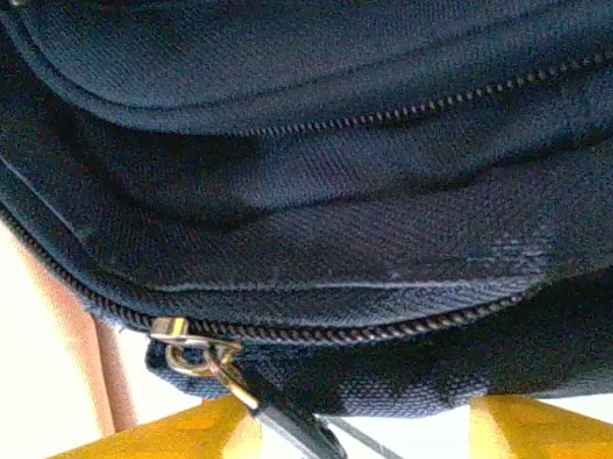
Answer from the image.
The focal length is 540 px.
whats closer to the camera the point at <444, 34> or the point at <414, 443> The point at <444, 34>
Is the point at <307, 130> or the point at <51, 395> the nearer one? The point at <307, 130>
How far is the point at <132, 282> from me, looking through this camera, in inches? 3.6 in
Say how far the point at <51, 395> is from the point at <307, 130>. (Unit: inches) 6.1 in
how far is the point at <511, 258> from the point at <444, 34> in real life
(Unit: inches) 1.3 in
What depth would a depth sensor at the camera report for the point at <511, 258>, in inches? 2.7 in
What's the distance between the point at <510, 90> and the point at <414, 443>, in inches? 4.4 in
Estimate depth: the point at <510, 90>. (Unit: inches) 3.1 in
